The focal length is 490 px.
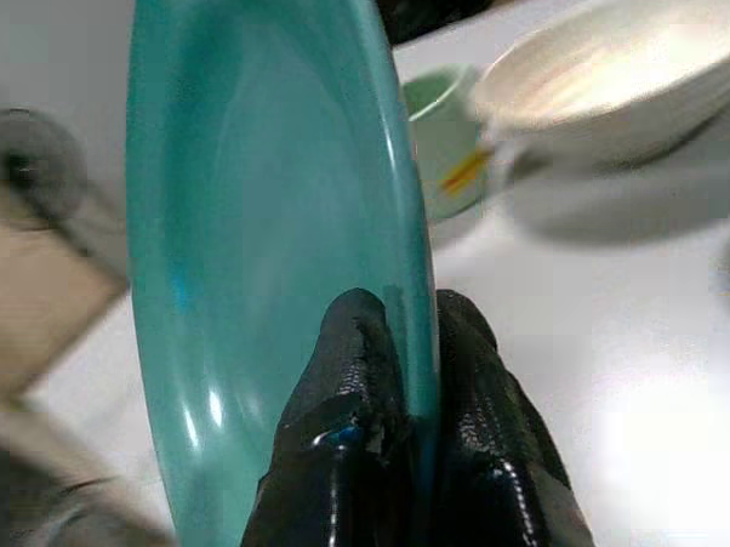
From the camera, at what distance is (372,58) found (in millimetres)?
65

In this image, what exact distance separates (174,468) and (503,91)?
30.8cm

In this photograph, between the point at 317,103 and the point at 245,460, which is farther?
the point at 245,460

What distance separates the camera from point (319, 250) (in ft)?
0.423

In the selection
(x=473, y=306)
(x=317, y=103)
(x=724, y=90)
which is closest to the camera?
(x=473, y=306)

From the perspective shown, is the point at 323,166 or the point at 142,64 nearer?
the point at 323,166

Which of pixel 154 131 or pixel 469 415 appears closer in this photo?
pixel 469 415

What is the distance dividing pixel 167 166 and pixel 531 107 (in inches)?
10.14

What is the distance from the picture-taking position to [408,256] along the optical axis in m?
0.061

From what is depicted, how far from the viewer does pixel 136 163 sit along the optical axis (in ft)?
0.630

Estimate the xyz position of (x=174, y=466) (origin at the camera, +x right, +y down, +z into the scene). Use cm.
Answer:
(-7.7, 7.8, 20.0)

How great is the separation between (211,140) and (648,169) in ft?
0.819

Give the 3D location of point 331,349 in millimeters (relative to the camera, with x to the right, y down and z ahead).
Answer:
(-5, 11, 72)

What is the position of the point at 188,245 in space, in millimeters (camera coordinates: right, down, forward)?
(-72, -12, 202)

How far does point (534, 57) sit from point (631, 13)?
0.208 ft

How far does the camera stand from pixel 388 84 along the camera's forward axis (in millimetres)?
64

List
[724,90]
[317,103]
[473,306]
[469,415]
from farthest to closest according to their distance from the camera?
[724,90] > [317,103] > [473,306] > [469,415]

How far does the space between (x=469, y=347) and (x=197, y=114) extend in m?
0.140

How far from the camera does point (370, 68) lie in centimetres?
6.5

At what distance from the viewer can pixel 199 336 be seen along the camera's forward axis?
207mm

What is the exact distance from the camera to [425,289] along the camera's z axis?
0.061 meters

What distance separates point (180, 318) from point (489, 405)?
17.3 centimetres

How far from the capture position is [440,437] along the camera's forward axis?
0.064 meters
